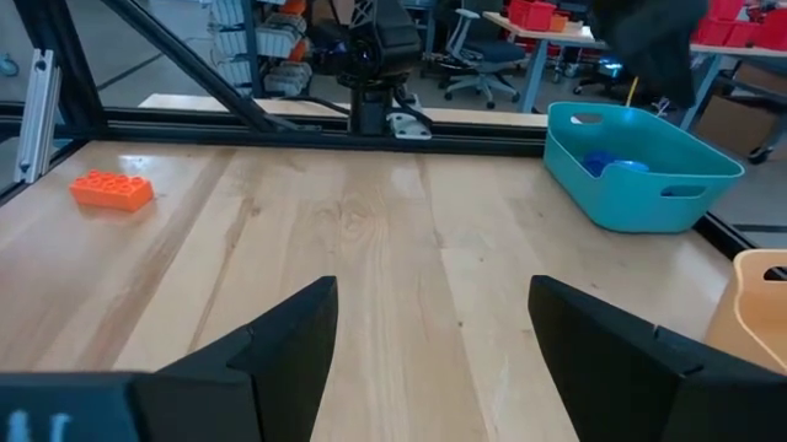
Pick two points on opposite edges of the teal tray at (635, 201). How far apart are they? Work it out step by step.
Physical size ≈ 19.8 cm
Edges: (548, 131), (707, 210)
Size in pixels = √((707 − 548)² + (210 − 131)²) = 178 px
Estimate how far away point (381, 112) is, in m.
0.520
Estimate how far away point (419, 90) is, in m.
3.290
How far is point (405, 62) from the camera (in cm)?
48.4
